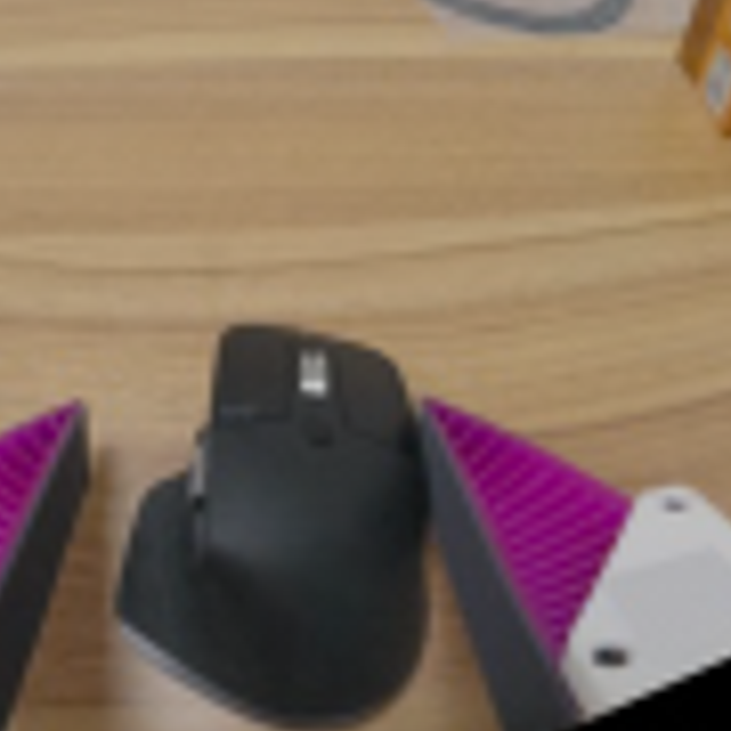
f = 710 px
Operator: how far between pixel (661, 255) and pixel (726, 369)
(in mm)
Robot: roughly 58 millimetres
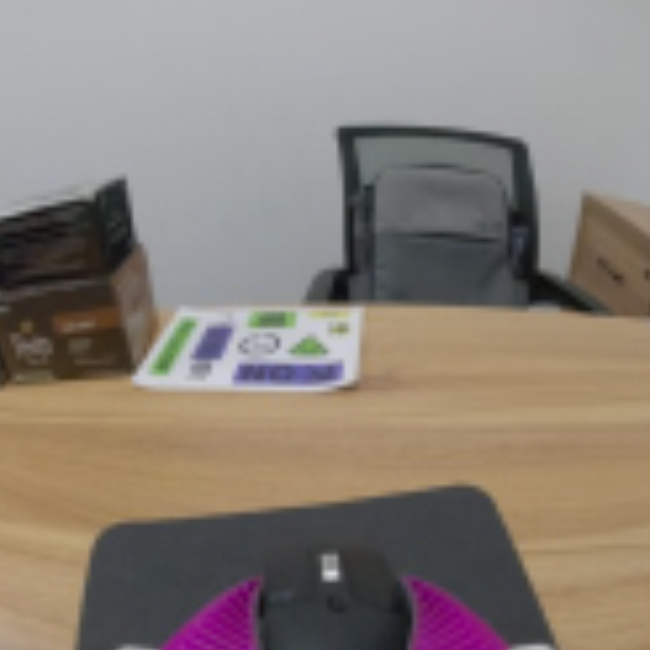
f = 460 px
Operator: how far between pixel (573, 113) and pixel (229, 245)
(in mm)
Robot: roughly 1334 millimetres
